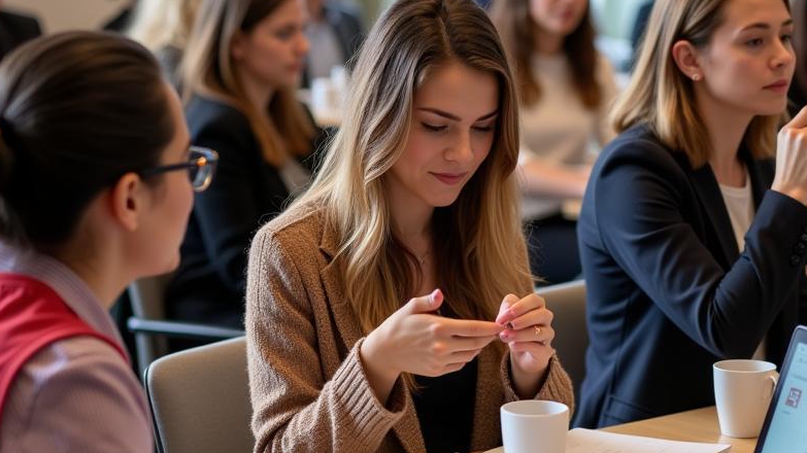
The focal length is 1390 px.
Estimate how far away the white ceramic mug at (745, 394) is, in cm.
195.8
